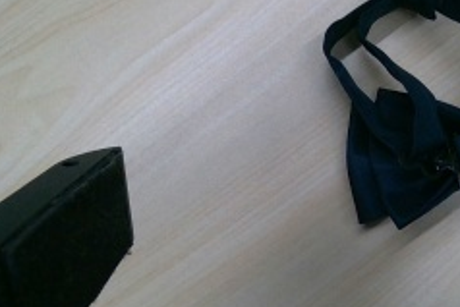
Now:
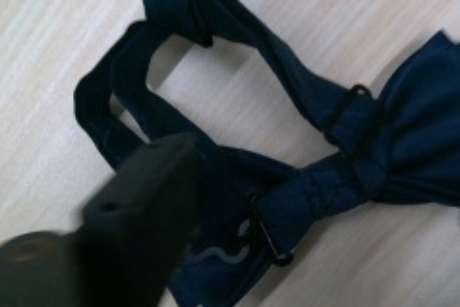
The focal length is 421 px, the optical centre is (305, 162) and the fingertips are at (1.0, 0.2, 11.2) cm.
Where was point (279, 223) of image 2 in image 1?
out of view
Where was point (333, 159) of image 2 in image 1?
out of view
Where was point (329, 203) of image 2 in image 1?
out of view
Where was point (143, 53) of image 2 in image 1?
[373, 18]
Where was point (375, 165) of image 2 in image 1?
out of view
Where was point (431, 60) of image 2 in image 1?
out of view
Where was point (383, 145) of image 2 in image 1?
out of view
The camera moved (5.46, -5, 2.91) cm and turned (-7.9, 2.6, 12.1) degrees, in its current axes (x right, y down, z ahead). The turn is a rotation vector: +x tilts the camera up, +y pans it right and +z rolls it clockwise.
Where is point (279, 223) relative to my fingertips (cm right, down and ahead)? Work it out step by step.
Match in image 1: out of view, so can't triangulate
Depth by eye ≈ 11.8 cm
Right of the camera = (x - centre x) · depth / focal length = (279 - 305) · 11.8 / 421 = -0.7 cm
Down from the camera = (y - centre y) · depth / focal length = (223 - 162) · 11.8 / 421 = 1.7 cm
Offset = (right, down, depth) - fingertips = (-0.7, 1.7, 11.8) - (1.0, 0.2, 11.2) = (-1.7, 1.5, 0.6) cm
Between the fingers? maybe
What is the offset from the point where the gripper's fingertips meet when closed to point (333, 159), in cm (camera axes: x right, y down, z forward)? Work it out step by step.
Match in image 1: out of view, so can't triangulate
Depth by eye ≈ 12.1 cm
Right of the camera = (x - centre x) · depth / focal length = (333 - 305) · 12.1 / 421 = 0.8 cm
Down from the camera = (y - centre y) · depth / focal length = (159 - 162) · 12.1 / 421 = -0.1 cm
Offset = (right, down, depth) - fingertips = (0.8, -0.1, 12.1) - (1.0, 0.2, 11.2) = (-0.2, -0.3, 0.9) cm
Between the fingers? maybe
